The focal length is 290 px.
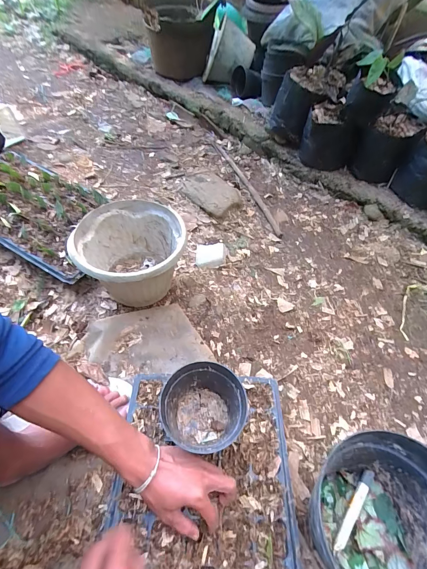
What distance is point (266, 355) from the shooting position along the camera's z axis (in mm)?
652

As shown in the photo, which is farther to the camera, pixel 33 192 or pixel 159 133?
pixel 159 133

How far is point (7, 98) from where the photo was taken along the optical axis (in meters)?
1.365

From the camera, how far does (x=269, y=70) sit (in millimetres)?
1133

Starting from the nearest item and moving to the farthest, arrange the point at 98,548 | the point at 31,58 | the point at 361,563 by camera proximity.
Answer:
the point at 98,548
the point at 361,563
the point at 31,58

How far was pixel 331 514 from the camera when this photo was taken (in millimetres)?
487

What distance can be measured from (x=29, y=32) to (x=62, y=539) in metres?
2.814

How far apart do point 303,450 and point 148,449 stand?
30.5cm

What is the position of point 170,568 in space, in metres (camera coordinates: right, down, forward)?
(-0.059, 0.391, 0.401)

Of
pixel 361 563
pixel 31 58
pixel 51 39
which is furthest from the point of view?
pixel 51 39

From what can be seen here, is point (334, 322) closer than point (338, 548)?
No

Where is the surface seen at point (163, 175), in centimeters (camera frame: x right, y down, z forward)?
(-17.8, -38.9, 103.6)

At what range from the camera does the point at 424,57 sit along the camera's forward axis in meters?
0.919

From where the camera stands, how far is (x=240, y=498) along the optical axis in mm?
456

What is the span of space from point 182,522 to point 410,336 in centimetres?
65.3

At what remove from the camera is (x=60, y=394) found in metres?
0.358

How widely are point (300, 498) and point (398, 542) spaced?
152 mm

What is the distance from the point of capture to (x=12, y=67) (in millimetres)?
1602

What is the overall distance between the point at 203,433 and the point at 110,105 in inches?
58.18

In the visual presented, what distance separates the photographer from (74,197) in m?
0.839

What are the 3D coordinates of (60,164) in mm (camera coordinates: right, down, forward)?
(-541, -423, 1031)

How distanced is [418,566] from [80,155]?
1369mm

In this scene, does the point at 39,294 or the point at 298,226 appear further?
the point at 298,226
